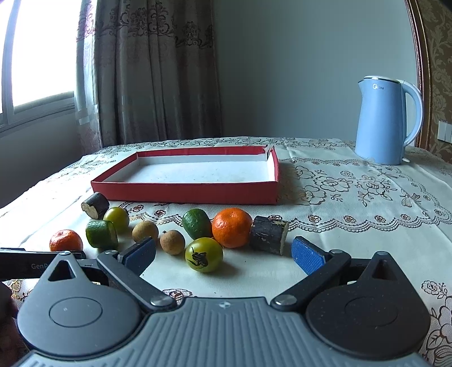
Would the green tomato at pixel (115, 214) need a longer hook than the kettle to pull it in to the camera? no
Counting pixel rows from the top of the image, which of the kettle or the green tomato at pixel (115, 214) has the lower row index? the kettle
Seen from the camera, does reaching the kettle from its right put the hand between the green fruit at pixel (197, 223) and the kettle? no
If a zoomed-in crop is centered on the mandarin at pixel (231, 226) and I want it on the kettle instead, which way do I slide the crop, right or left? right
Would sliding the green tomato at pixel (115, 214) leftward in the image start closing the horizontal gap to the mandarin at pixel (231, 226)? no
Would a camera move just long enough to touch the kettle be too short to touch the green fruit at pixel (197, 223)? no
